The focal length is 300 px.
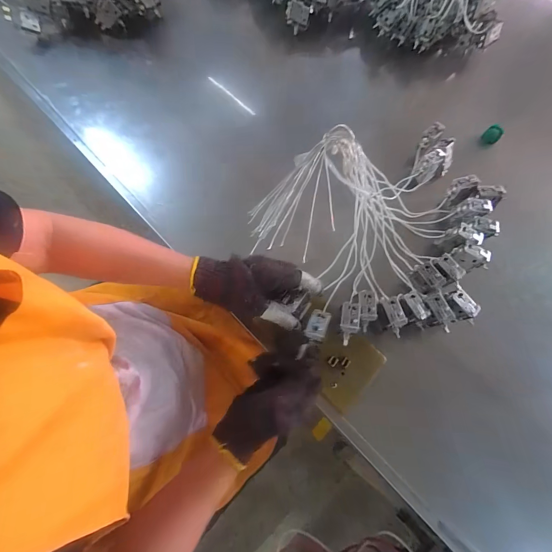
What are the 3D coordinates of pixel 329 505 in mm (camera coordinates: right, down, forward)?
(171, 733, 956)

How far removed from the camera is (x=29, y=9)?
60.4 cm

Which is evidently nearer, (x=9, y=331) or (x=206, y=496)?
(x=9, y=331)

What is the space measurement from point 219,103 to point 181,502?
1064 millimetres

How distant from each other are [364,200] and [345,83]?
0.519 meters

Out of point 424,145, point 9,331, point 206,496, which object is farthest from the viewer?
point 424,145

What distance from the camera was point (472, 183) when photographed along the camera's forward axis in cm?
48.9

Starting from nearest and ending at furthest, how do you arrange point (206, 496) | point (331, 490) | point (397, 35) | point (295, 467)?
1. point (206, 496)
2. point (397, 35)
3. point (331, 490)
4. point (295, 467)

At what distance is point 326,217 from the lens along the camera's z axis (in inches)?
22.95

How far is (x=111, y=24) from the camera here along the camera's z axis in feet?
2.100

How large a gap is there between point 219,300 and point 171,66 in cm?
95.8

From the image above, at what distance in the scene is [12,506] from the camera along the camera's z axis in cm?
16.9

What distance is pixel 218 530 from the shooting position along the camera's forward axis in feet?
3.490

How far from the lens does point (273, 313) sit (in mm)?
363

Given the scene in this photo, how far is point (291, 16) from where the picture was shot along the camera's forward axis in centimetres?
66.7

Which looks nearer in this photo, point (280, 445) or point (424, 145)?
point (424, 145)

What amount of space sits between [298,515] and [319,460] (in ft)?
0.598

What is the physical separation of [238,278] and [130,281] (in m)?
0.129

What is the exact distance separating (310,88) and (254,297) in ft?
2.385

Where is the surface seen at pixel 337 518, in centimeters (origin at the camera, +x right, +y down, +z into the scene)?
(18.7, 74.0, 91.3)

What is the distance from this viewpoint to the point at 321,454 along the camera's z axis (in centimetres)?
110.7

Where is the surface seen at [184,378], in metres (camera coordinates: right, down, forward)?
(-0.133, 0.150, 0.438)

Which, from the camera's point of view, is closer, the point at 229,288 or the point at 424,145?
the point at 229,288
